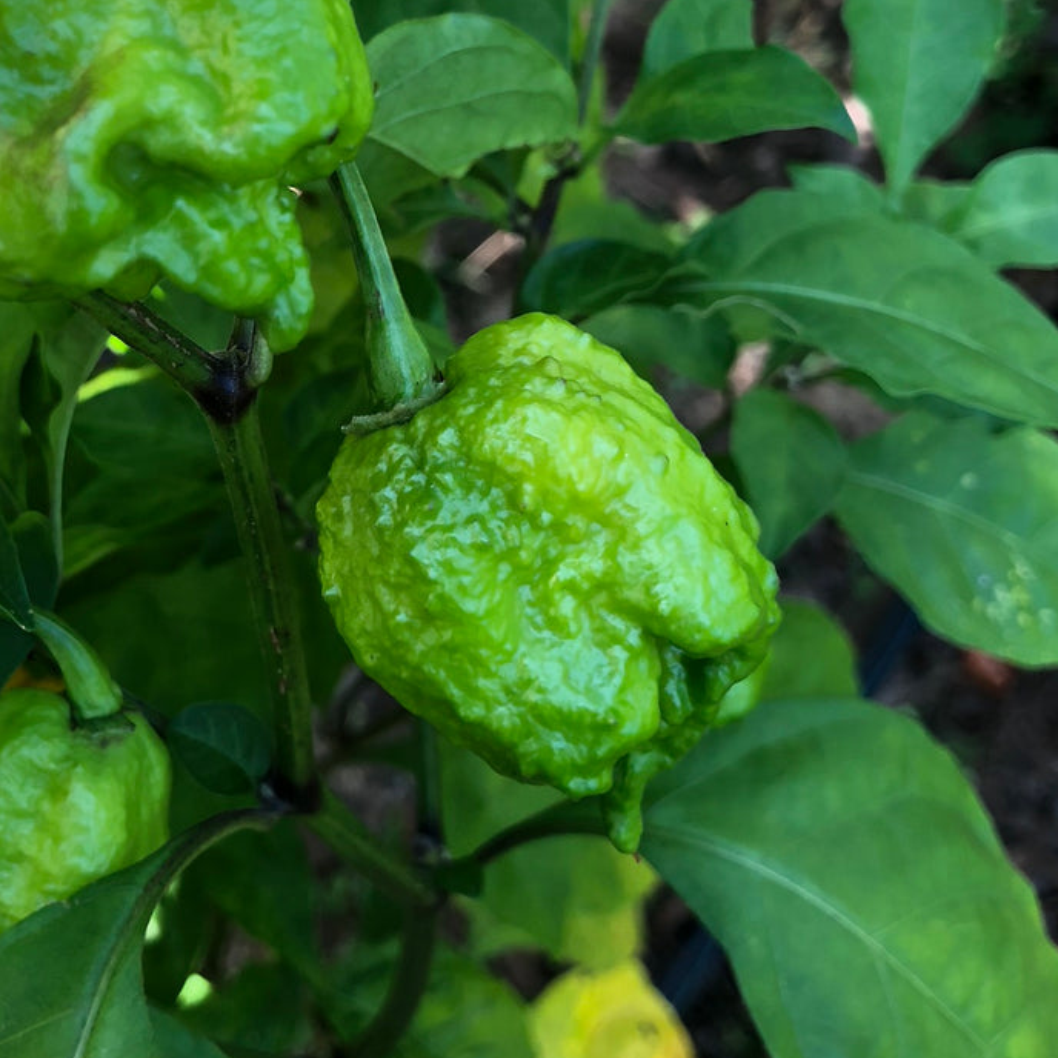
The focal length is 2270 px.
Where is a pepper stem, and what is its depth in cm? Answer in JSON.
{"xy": [385, 306], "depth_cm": 24.7}
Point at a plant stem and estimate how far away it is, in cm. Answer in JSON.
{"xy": [271, 597], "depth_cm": 26.6}
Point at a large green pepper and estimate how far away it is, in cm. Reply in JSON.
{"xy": [123, 69], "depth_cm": 20.1}
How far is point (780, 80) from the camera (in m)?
0.296
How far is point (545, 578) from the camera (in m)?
0.233
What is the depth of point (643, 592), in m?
0.231
